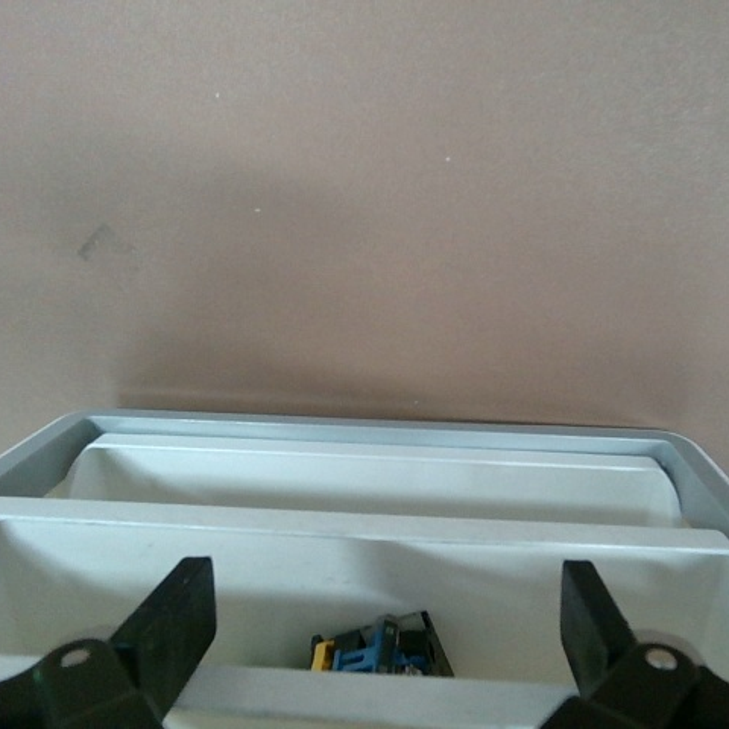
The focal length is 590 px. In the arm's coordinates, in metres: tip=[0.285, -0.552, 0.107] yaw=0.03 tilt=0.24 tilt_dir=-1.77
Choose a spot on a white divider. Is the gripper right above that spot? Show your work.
White divider: pixel (163, 470)
Going straight down, the gripper lands at: (388, 593)
Offset right in the image ≈ -0.110 m
Offset up in the image ≈ -0.011 m (as if seen from straight overhead; perspective puts the point's pixel above the landing spot)
Image right, in the arm's axes = (cos(yaw), sin(yaw)) = (cos(0.03), sin(0.03)) = (1.000, 0.030)
Image up, in the arm's axes = (-sin(yaw), cos(yaw)) = (-0.030, 1.000)
Move = offset right · image right + offset up · image up = -0.110 · (1.000, 0.030) + (-0.011) · (-0.030, 1.000) = (-0.110, -0.014) m
New position = tip + move = (0.285, -0.552) + (-0.110, -0.014) = (0.175, -0.566) m
Length of the move = √((-0.110)² + (-0.014)²) = 0.111 m
Lined up (within 0.02 m)? 0.111 ≥ 0.02, so no
